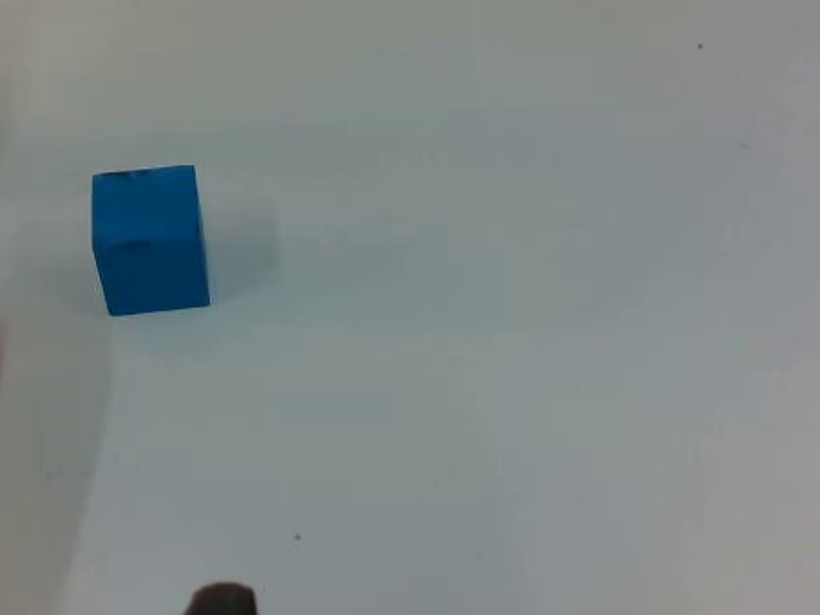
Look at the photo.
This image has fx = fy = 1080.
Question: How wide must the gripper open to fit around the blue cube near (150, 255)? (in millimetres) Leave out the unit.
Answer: 50

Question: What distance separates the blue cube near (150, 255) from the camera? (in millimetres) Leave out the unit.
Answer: 499

